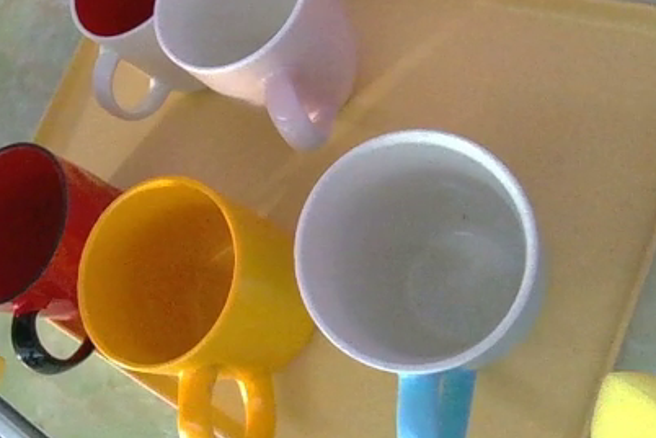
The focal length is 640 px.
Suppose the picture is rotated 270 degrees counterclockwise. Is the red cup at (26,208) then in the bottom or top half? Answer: Top
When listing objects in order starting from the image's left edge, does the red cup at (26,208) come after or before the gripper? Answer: Before
